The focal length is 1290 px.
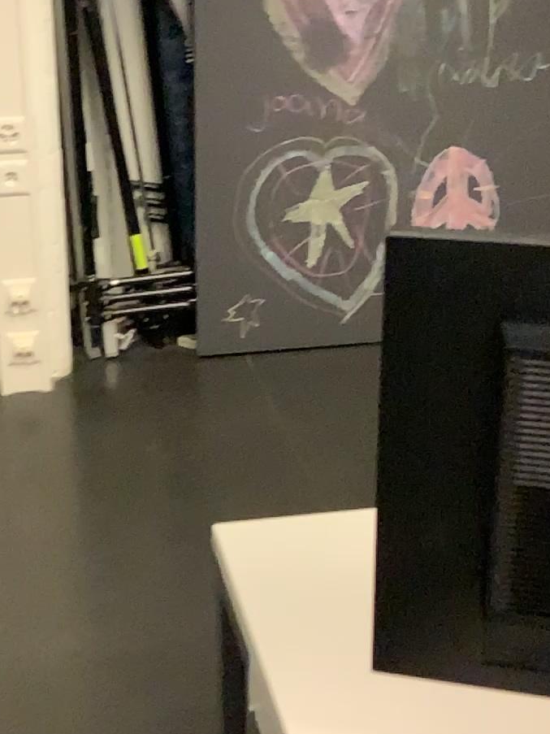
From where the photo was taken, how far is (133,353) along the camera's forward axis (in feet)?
11.8

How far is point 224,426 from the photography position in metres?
3.23

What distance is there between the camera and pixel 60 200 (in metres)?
3.46

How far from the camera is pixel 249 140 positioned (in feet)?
11.1

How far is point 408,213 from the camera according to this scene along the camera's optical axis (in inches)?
137

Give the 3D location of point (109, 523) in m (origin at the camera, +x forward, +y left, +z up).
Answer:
(2.82, 0.36, -0.34)

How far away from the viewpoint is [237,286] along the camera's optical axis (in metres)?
3.56

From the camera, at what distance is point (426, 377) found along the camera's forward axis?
35.3 inches

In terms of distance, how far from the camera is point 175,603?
2.56 metres

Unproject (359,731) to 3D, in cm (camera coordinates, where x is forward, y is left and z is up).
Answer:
(115, -7, -31)

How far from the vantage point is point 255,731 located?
4.16 feet

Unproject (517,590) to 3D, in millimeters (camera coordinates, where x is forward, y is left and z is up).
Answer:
(951, -172, -159)
